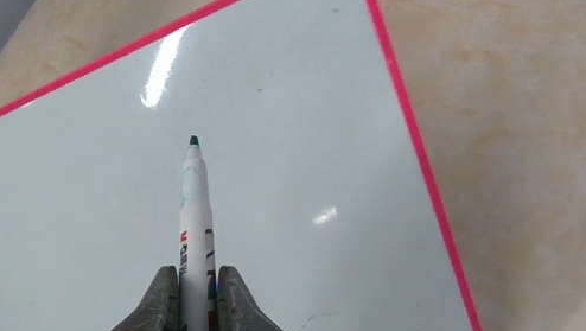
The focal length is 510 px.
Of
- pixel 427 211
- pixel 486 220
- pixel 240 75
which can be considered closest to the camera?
pixel 240 75

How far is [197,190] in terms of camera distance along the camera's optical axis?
15.5 cm

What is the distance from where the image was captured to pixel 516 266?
423mm

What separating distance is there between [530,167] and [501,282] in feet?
0.324

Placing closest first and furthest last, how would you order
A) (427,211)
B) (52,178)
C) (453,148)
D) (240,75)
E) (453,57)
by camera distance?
(240,75), (427,211), (52,178), (453,148), (453,57)

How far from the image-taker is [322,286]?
36.4 cm

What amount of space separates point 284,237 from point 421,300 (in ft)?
0.337

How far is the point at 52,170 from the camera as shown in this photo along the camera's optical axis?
353 mm

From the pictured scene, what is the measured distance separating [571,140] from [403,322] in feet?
0.685

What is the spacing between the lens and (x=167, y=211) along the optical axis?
1.166ft

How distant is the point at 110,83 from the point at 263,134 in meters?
0.104

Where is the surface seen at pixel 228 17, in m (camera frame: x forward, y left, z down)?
(0.298, 0.038, -0.084)

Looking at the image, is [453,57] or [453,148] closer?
[453,148]

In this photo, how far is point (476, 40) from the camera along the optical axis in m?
0.510

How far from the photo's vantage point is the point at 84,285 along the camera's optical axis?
394 mm

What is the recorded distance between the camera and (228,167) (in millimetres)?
336

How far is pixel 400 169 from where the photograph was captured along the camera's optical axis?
323 mm

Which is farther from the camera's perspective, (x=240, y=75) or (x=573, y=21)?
(x=573, y=21)

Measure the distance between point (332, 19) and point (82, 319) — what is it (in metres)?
0.314

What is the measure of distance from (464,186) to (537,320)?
0.392 ft

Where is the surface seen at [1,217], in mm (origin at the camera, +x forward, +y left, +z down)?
(377, 231, 41)

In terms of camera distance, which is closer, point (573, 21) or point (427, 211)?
point (427, 211)

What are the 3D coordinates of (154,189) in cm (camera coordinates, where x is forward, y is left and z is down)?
(34.9, 9.7, 1.6)
